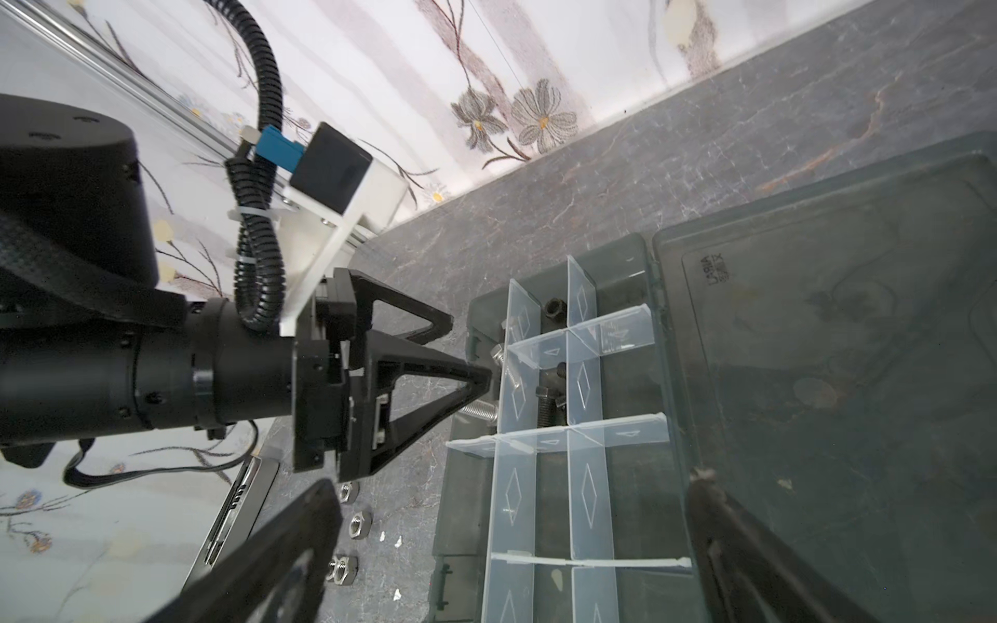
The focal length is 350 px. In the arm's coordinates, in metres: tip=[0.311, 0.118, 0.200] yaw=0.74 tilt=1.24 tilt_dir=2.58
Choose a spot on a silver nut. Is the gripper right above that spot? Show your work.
Silver nut: at (361, 520)
Going straight down, the gripper lands at: (668, 552)
Gap right in the picture ≈ -0.344 m
Gap up in the picture ≈ 0.050 m
Picture right, in the arm's axes = (cos(yaw), sin(yaw)) = (cos(0.74), sin(0.74)) = (0.738, 0.674)
Picture up, in the arm's axes = (-sin(yaw), cos(yaw)) = (-0.674, 0.738)
Move = gap right × picture right + gap up × picture up = -0.344 × (0.738, 0.674) + 0.050 × (-0.674, 0.738) = (-0.288, -0.195) m
New position = tip + move = (0.311, 0.118) + (-0.288, -0.195) = (0.023, -0.077) m
Length of the move = √((-0.288)² + (-0.195)²) = 0.348 m
Lined up (within 0.02 m)? 0.348 ≥ 0.02, so no
